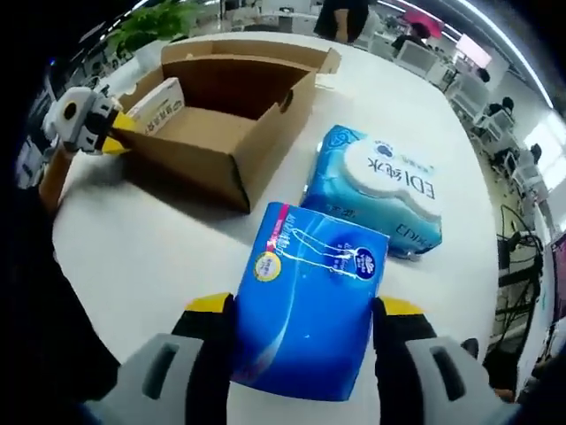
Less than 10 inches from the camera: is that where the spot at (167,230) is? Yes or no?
yes

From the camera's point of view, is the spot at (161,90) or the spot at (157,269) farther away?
the spot at (161,90)

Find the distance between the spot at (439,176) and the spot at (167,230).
roughly 15.6 inches

